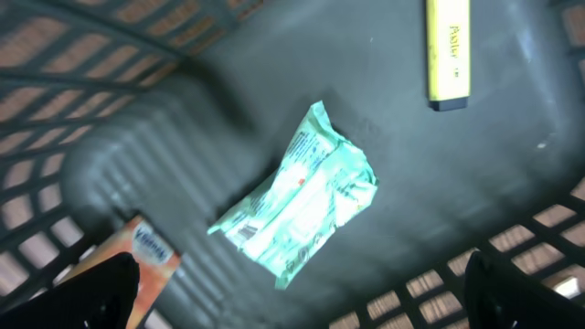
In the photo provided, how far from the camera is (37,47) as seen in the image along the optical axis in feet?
0.332

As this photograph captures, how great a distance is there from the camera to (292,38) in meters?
0.203

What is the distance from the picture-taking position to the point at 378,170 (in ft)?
0.751

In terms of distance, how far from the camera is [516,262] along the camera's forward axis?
0.668 feet

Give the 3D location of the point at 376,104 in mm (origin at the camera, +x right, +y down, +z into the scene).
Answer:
(60, -44, 216)

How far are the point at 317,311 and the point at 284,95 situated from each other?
18.7 cm

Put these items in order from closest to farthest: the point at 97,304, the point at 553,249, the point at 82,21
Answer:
1. the point at 97,304
2. the point at 82,21
3. the point at 553,249

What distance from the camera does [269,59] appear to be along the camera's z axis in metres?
0.206

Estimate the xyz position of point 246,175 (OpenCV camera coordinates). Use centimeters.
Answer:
(-3.6, 0.8, 22.9)

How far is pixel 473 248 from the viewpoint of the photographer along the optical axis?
23.1 cm

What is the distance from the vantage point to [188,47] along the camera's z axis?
17.4 cm

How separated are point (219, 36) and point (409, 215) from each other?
192 mm

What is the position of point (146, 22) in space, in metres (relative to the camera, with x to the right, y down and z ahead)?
(-0.063, -0.061, 0.126)

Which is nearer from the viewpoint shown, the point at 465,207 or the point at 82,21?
the point at 82,21

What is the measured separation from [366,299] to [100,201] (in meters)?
0.231

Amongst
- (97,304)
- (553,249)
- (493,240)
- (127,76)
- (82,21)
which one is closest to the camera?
(97,304)

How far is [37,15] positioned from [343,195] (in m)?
0.182

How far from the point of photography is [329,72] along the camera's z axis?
0.688 feet

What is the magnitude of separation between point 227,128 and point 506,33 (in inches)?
8.18

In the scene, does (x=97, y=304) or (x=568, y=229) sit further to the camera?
(x=568, y=229)

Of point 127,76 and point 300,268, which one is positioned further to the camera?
point 300,268

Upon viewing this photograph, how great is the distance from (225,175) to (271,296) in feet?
0.382

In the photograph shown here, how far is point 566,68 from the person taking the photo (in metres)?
0.201
